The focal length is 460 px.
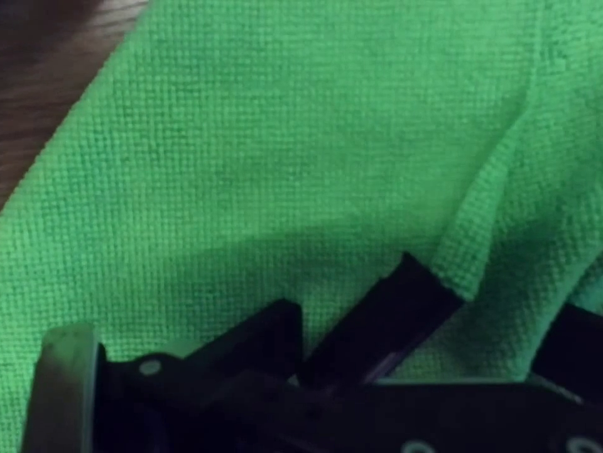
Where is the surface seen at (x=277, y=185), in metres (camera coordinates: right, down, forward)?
(-0.007, -0.012, 0.137)

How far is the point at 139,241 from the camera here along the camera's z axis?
0.137 meters

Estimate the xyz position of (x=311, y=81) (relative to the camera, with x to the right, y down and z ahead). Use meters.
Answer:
(0.003, -0.041, 0.131)

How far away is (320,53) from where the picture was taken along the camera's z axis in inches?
5.13

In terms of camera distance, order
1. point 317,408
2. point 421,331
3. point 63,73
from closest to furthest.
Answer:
1. point 317,408
2. point 421,331
3. point 63,73

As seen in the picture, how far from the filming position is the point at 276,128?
0.437 feet

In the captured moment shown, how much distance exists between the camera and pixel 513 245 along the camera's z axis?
0.134 metres

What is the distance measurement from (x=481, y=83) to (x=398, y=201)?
41mm

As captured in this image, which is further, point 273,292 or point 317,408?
point 273,292

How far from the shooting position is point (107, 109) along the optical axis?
5.12 inches

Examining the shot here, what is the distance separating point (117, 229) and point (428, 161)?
0.308 feet

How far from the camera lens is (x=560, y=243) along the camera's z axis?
0.412ft

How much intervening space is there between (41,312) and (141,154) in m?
0.056

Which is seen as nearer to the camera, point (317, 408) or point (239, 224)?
point (317, 408)

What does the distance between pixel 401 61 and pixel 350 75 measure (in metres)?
0.015

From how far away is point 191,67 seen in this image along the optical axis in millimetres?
128

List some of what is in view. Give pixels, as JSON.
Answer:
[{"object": "dark strip", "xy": [384, 321]}]

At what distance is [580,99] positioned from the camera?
130 mm
